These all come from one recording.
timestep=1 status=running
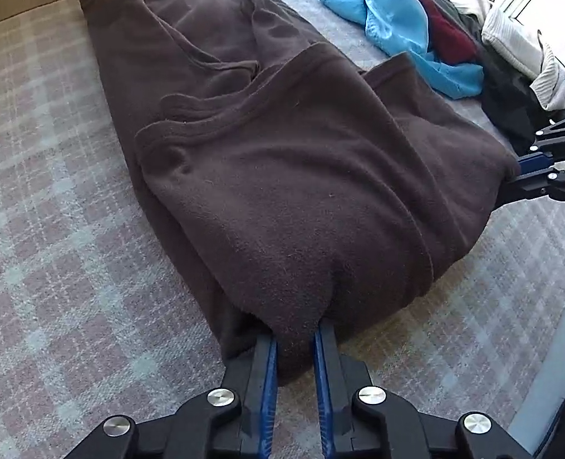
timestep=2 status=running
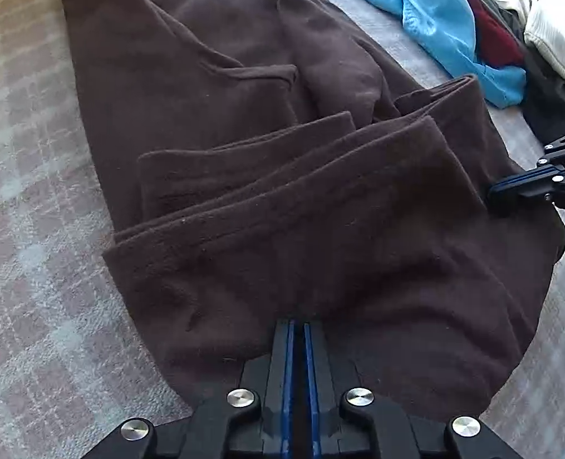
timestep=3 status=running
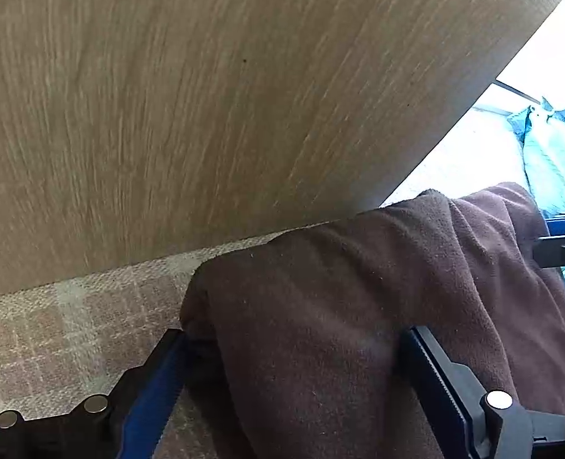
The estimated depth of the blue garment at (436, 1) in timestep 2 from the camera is 26.9 cm.
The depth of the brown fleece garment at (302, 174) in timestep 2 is 12.8 cm.
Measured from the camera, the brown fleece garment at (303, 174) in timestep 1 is 13.7 cm away.
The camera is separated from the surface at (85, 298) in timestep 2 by 12.5 cm.
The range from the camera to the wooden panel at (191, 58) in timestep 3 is 6.3 cm.
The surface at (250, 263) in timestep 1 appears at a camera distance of 11.3 cm.
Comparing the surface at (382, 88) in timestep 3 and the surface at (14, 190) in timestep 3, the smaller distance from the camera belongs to the surface at (14, 190) in timestep 3.
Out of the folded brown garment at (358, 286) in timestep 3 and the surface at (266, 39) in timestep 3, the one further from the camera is the folded brown garment at (358, 286) in timestep 3.
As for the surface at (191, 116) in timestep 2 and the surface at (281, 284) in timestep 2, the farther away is the surface at (191, 116) in timestep 2.
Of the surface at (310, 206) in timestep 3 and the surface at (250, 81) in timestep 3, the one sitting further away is the surface at (310, 206) in timestep 3.
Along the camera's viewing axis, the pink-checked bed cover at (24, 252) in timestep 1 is 13.7 cm out.
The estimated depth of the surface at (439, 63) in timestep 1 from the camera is 34.5 cm.
